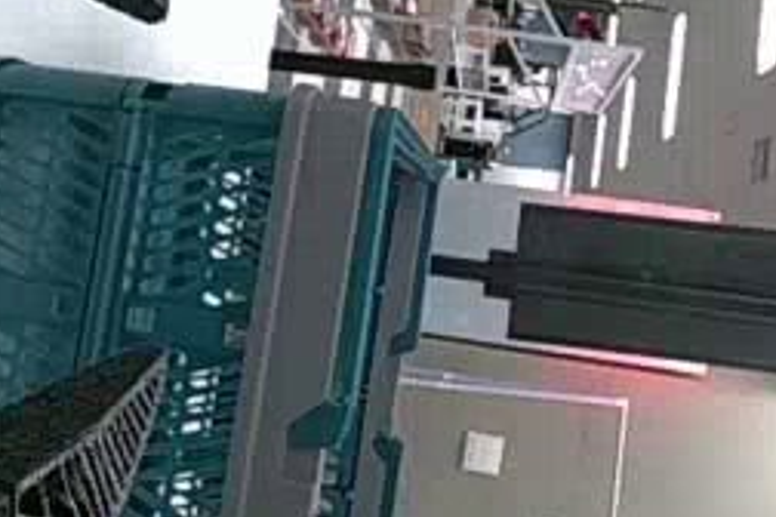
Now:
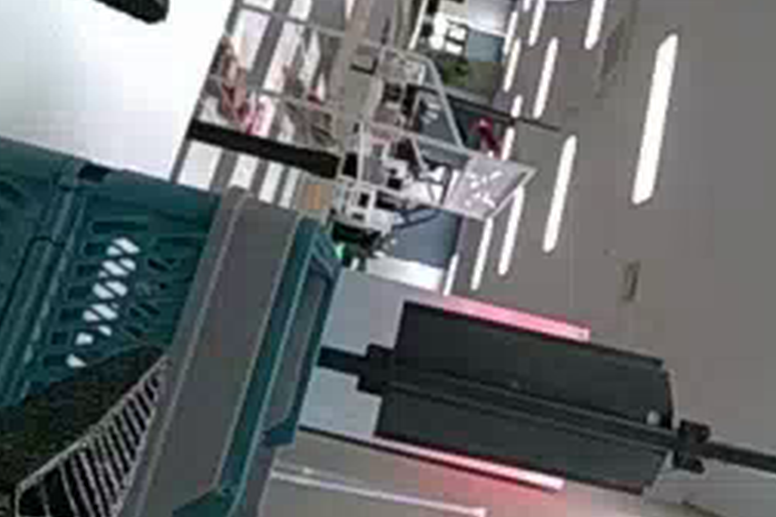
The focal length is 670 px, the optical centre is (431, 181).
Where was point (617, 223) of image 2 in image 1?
[741, 99]
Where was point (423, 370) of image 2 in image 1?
[547, 269]
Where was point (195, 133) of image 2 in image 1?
[292, 65]
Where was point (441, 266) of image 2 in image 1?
[558, 168]
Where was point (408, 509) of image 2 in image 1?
[550, 404]
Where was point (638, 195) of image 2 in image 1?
[763, 66]
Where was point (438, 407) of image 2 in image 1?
[568, 305]
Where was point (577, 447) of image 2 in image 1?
[719, 332]
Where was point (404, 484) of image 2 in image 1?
[544, 381]
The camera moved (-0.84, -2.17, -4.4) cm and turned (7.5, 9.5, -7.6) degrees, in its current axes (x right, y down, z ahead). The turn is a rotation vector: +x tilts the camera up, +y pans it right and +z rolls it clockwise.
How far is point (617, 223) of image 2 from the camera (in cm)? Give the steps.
Same point in image 1: (741, 99)
Lens distortion: small
Corrected for the turn = (741, 99) rotated by (-7.5, -9.5, 7.6) degrees = (616, 221)
Shift in y = 221 - 223 = -2 px, too small to triangulate
Estimated depth ~ 502.6 cm
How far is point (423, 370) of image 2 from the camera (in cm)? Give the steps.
Same point in image 1: (547, 269)
Lens distortion: small
Corrected for the turn = (547, 269) rotated by (-7.5, -9.5, 7.6) degrees = (418, 366)
Shift in x = 418 - 423 = -5 px, too small to triangulate
Estimated depth ~ 156.6 cm
